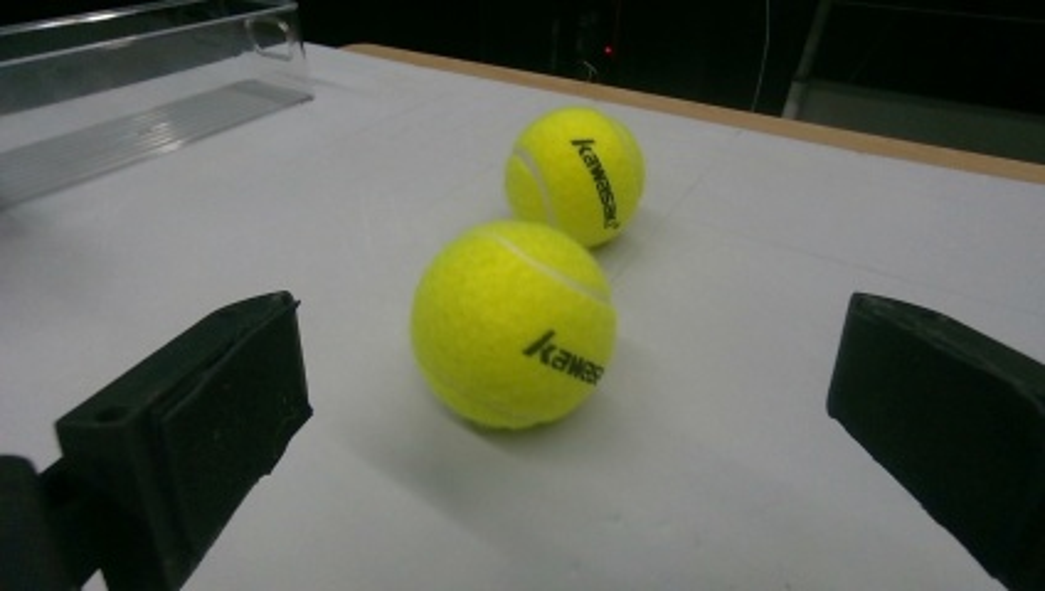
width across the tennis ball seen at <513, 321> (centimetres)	6
